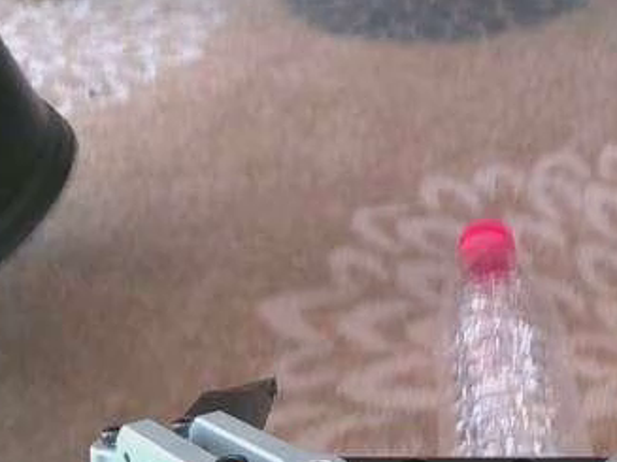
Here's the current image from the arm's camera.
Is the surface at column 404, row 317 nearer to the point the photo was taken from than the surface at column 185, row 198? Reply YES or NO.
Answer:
YES
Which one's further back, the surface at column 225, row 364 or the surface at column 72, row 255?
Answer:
The surface at column 72, row 255
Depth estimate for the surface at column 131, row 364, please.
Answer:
44.7 centimeters
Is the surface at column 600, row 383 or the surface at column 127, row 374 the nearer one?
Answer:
The surface at column 600, row 383
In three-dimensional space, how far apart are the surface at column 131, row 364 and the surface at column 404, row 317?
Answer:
16.1 centimeters
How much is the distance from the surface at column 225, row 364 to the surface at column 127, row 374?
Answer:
5.6 centimeters
